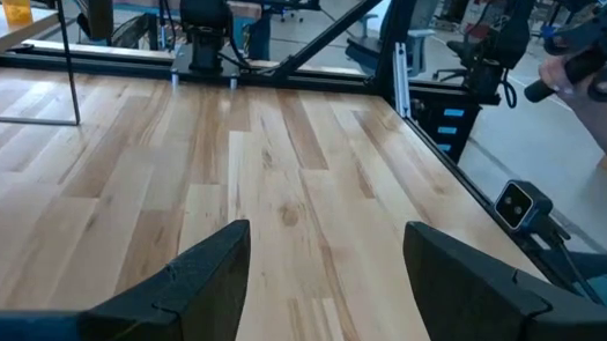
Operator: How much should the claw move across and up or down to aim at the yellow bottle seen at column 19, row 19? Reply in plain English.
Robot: 29.4 cm left and 7.5 cm up, then it's aligned.
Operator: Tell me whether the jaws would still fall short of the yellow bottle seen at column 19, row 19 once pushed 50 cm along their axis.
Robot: No.
